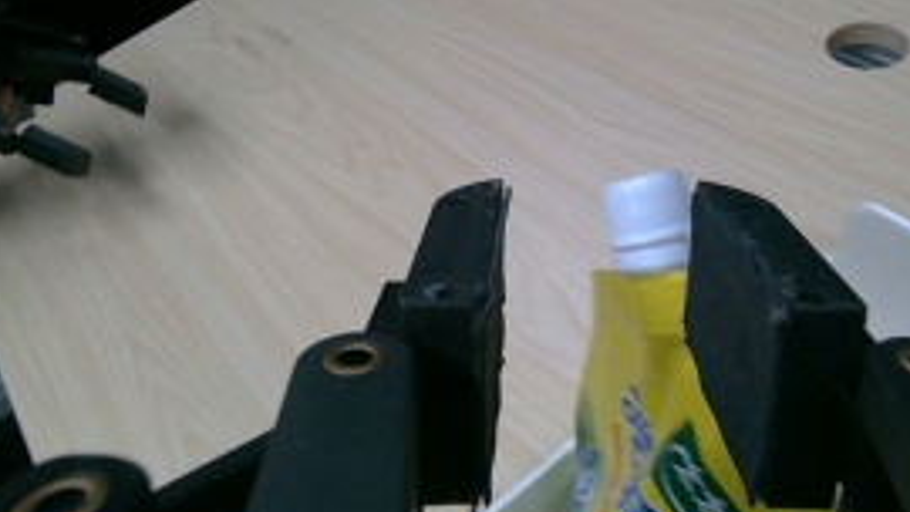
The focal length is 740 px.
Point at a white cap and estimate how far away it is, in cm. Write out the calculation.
Position in the image: (645, 213)
Endpoints: (647, 173), (647, 267)
Size in the image = 267 - 173 = 94 px
Actual size ≈ 2.1 cm
Distance from the camera = focal length · actual size / size in the image = 740 · 2.1 / 94 = 16.5 cm
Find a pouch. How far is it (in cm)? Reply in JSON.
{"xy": [655, 453], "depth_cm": 13.5}
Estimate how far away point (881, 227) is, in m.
0.270
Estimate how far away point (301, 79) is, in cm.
58.2
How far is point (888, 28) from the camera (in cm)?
47.4
